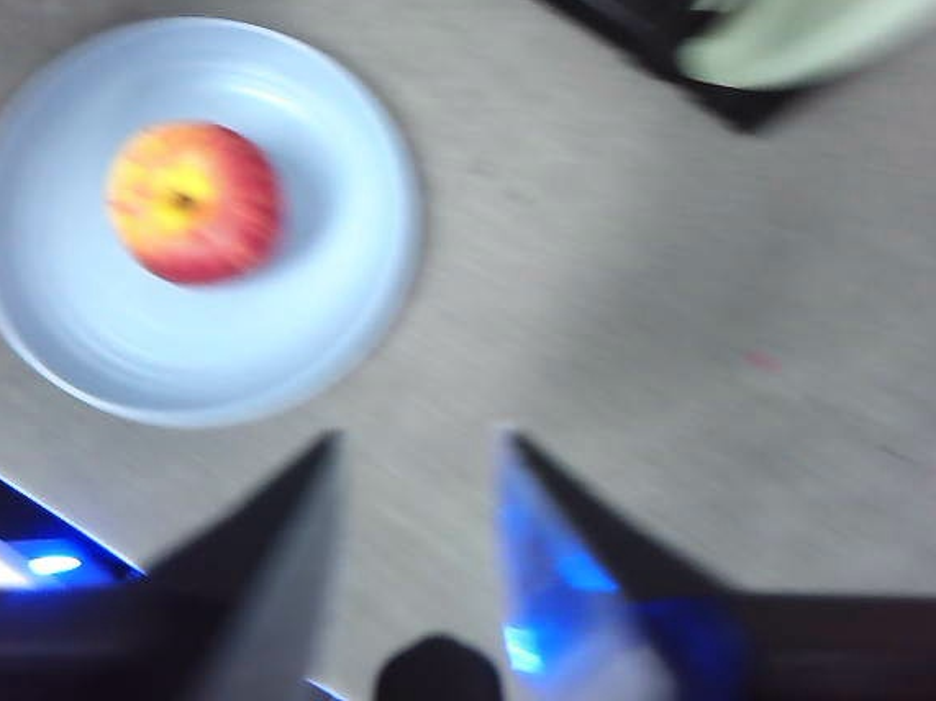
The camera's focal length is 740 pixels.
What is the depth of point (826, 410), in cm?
39.7
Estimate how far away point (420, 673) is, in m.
0.352
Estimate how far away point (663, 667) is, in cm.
6.9
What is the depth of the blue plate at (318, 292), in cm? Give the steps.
Real span: about 20.7 cm
Edges: (192, 18), (192, 425)
Span in the image = 425 - 18 = 407 px
Distance = focal length * real span / span in the image = 740 * 20.7 / 407 = 37.6 cm
